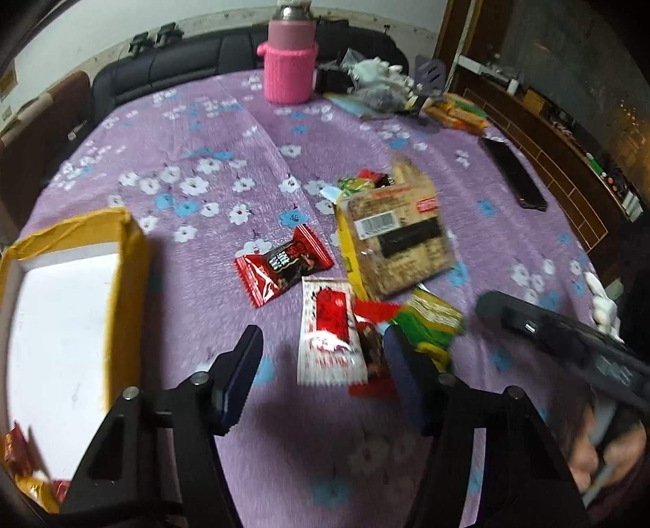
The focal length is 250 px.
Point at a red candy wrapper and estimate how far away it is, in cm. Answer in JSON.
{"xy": [267, 275], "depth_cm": 16.1}
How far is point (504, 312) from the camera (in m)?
0.111
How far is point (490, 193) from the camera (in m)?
0.256
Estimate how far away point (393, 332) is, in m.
0.108
